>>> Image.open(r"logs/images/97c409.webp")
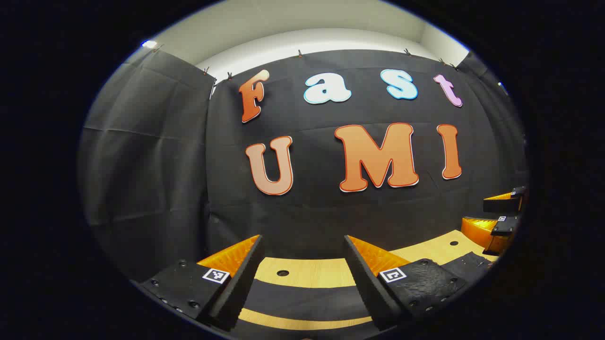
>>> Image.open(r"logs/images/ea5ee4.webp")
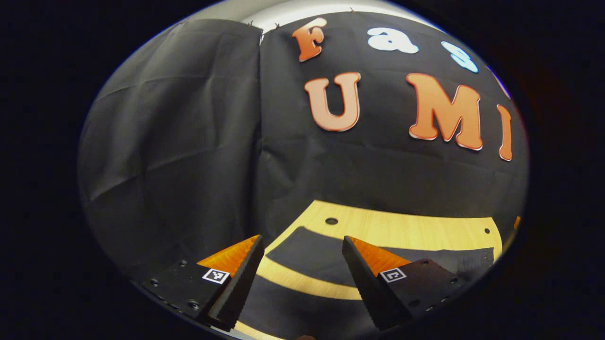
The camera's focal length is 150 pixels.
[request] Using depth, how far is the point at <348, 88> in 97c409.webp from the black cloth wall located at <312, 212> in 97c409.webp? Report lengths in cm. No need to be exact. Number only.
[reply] 67
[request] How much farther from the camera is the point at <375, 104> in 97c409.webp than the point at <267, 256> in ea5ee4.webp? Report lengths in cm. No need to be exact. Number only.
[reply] 23
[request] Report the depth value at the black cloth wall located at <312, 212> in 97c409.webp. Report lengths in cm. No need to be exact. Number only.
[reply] 61
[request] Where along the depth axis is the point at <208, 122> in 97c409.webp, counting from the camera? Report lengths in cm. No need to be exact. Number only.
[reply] 80
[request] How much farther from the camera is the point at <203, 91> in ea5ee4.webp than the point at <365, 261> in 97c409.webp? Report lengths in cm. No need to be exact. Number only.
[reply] 39
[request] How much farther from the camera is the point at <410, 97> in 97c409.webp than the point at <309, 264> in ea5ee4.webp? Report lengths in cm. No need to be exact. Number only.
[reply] 19
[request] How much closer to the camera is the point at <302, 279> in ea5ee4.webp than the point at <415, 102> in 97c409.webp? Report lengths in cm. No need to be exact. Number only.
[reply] 24
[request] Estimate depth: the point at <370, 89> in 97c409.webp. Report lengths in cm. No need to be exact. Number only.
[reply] 56
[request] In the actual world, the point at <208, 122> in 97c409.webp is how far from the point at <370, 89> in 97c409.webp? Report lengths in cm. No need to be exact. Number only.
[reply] 97
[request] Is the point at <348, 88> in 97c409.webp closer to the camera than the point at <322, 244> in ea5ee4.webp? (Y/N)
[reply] N
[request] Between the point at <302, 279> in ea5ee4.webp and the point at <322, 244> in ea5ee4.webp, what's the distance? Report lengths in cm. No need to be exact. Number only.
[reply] 14
